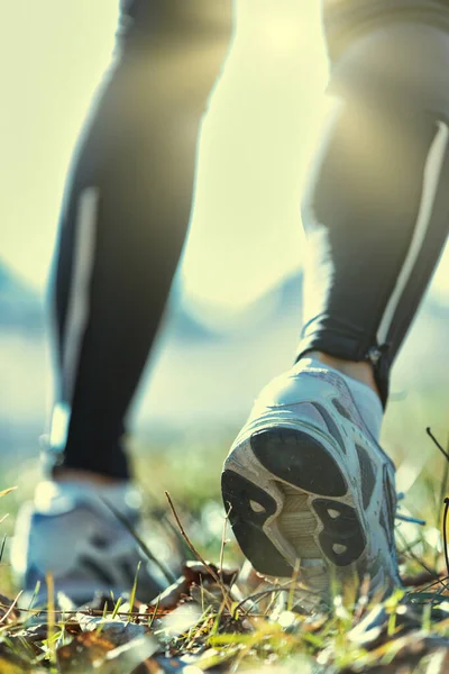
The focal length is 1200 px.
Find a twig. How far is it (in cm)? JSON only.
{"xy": [198, 554], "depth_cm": 79.9}
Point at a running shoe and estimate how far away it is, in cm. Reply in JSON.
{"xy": [311, 486], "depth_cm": 82.3}
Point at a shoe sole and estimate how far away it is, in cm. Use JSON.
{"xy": [278, 493], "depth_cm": 83.9}
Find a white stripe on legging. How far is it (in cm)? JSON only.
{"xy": [80, 287], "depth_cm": 124.9}
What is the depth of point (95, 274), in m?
1.241
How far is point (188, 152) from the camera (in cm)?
121.0
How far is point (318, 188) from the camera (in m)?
0.972
